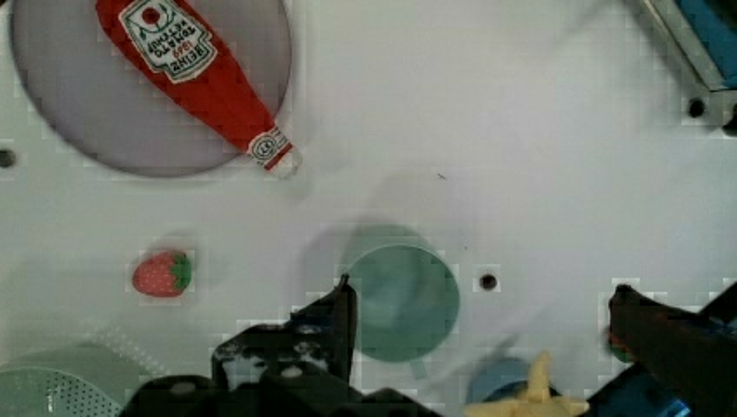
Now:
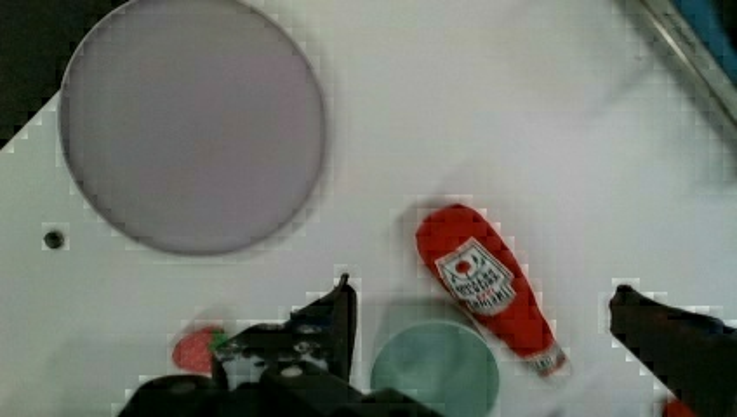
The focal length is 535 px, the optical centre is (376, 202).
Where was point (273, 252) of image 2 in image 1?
hidden
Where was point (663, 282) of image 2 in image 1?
hidden
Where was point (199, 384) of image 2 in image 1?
on the gripper
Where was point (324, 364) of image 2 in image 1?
on the gripper
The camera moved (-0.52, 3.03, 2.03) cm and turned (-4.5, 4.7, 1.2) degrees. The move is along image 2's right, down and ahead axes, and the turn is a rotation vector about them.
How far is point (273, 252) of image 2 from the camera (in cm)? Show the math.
Match in image 1: hidden, so can't triangulate
Depth by eye ≈ 51.5 cm
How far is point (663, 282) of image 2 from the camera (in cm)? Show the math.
Match in image 1: hidden, so can't triangulate
Depth by eye ≈ 51.8 cm
